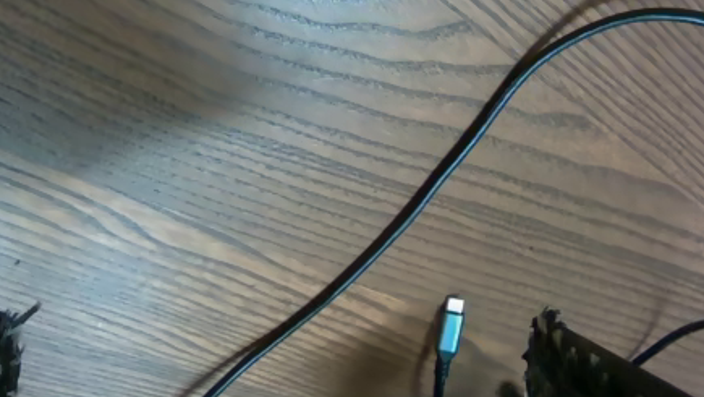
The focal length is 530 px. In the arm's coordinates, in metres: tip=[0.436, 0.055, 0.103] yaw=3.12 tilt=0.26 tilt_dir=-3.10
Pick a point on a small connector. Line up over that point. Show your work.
Small connector: pixel (452, 321)
Where the gripper would land: (201, 127)
Offset right in the picture ≈ 0.124 m
Offset up in the picture ≈ -0.120 m
Picture right, in the arm's axes = (cos(yaw), sin(yaw)) = (cos(3.12), sin(3.12)) = (-1.000, 0.022)
Picture up, in the arm's axes = (-sin(yaw), cos(yaw)) = (-0.022, -1.000)
Move = offset right × picture right + offset up × picture up = 0.124 × (-1.000, 0.022) + (-0.120) × (-0.022, -1.000) = (-0.121, 0.123) m
New position = tip + move = (0.436, 0.055) + (-0.121, 0.123) = (0.315, 0.178) m
Distance to move = √((-0.121)² + 0.123²) = 0.173 m
Already lined up (within 0.02 m)? 0.173 ≥ 0.02, so no
